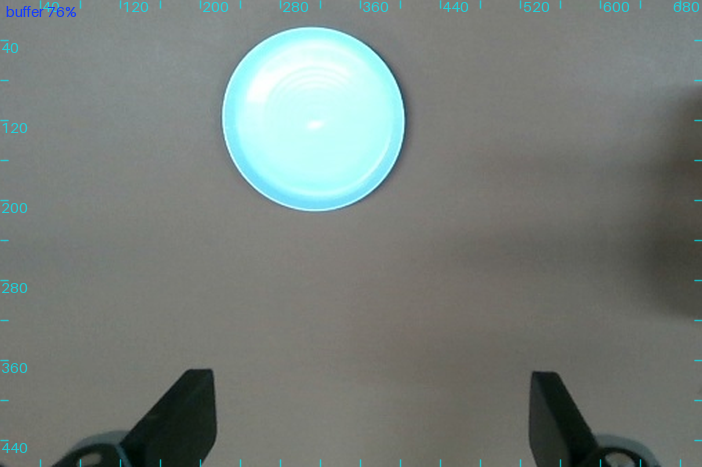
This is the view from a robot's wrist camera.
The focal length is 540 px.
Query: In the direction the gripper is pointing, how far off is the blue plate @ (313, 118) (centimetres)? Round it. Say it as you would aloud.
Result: Forty centimetres
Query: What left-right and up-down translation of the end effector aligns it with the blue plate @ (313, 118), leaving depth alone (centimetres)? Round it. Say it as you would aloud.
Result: Nine centimetres to the left and eleven centimetres up
